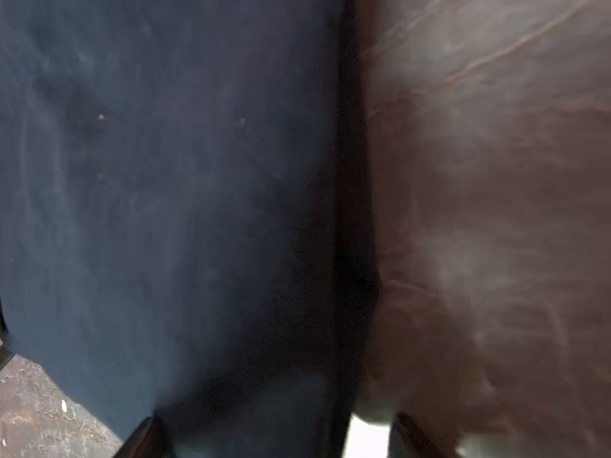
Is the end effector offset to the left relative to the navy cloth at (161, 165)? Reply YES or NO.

NO

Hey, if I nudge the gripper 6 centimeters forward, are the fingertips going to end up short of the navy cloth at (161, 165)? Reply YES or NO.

NO

